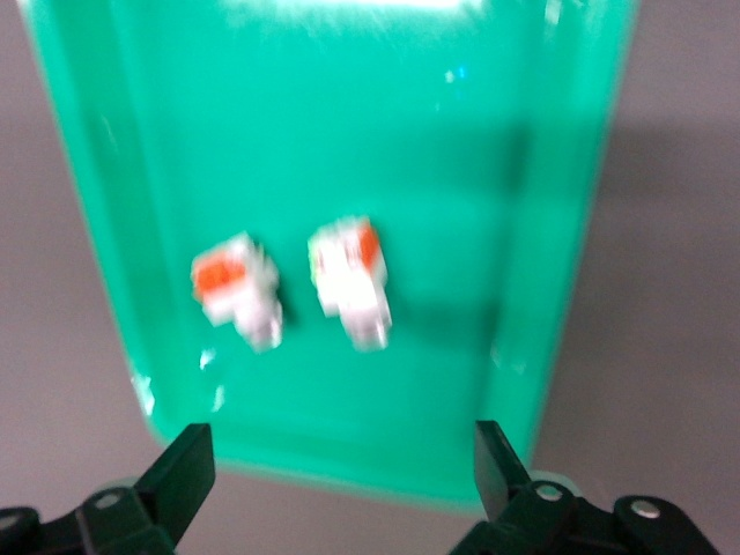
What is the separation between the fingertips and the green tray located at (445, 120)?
Around 16.1 centimetres to the green tray located at (445, 120).
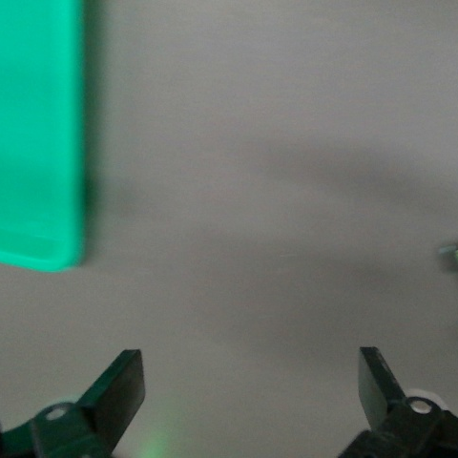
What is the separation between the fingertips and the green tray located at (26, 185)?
Around 34.7 centimetres to the green tray located at (26, 185).
